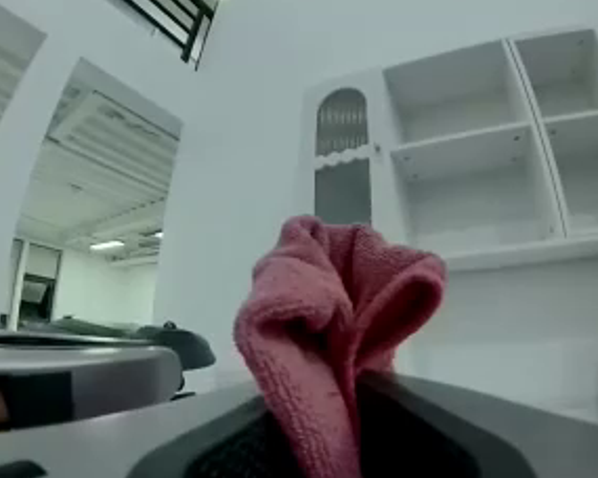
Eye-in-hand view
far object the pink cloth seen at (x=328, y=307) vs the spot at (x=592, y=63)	spot at (x=592, y=63)
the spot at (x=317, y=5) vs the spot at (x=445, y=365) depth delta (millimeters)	813
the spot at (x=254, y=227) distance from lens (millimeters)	1448
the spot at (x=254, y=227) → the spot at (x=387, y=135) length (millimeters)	785
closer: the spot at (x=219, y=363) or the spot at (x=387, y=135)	spot at (x=387, y=135)
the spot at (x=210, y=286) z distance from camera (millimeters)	1523
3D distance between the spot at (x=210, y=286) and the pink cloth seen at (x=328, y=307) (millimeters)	1511
